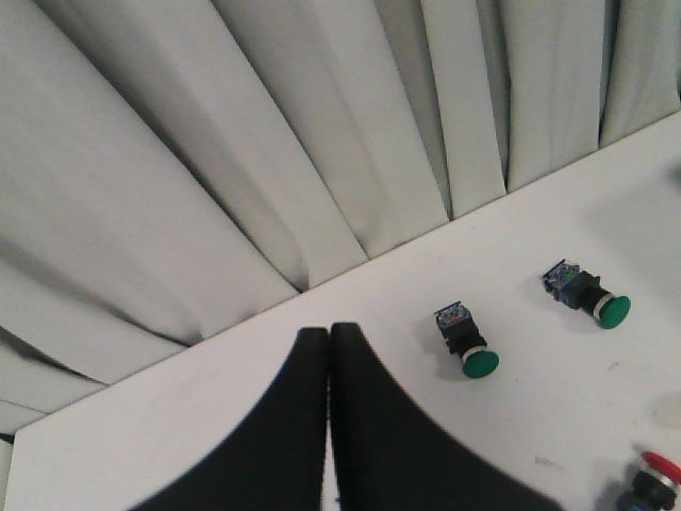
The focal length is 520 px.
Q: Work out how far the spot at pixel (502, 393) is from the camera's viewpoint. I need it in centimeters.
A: About 51.8 cm
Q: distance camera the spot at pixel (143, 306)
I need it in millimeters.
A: About 603 mm
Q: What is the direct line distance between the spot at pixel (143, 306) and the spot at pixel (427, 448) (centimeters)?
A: About 58.9 cm
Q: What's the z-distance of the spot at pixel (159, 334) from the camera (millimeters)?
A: About 658 mm
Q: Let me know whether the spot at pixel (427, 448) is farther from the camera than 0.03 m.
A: Yep
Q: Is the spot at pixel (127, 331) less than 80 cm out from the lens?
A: Yep
